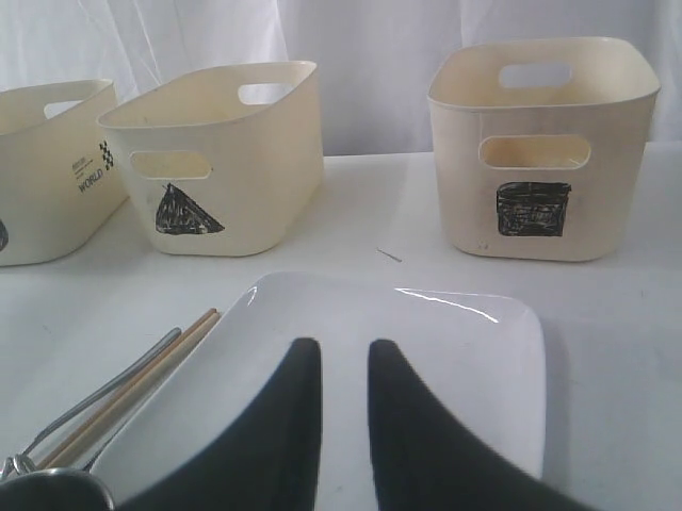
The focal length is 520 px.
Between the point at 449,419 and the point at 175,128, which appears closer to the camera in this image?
the point at 449,419

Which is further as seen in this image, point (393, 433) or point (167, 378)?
point (167, 378)

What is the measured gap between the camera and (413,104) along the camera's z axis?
0.757 metres

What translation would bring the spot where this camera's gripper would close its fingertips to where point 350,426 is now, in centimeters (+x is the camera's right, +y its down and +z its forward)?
(0.5, 9.3, 22.9)

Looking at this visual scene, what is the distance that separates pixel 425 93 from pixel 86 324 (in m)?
0.522

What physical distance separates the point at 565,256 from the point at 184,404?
344mm

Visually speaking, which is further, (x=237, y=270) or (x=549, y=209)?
(x=237, y=270)

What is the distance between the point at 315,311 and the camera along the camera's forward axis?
17.88 inches

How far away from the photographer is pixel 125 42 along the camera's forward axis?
76.3 cm

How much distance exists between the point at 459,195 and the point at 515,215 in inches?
2.01

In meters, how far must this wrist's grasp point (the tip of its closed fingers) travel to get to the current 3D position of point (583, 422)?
0.275

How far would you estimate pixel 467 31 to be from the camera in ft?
2.283

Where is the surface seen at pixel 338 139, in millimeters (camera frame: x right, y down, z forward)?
(-2, -146, 804)

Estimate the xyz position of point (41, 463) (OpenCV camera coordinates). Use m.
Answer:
(-0.198, 0.152, 0.351)

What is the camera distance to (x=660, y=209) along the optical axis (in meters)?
0.544

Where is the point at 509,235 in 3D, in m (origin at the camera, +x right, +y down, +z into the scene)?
(0.155, 0.001, 0.480)

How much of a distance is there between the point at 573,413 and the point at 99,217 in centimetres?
53.9

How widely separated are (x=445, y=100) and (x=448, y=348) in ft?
0.894

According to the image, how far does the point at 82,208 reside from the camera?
1.935ft

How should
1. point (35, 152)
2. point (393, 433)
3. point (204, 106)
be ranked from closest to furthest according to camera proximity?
point (393, 433) → point (35, 152) → point (204, 106)

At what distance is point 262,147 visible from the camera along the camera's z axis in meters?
0.494

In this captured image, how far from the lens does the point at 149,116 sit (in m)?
0.581

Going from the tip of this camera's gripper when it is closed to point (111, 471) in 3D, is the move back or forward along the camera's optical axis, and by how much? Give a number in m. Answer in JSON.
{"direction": "forward", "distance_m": 0.202}

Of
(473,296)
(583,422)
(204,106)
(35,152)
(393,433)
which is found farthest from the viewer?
(204,106)

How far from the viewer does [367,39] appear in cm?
72.2

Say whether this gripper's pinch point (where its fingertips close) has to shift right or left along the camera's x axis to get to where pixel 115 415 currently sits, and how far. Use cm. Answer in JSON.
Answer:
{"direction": "left", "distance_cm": 16.3}

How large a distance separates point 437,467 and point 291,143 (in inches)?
20.01
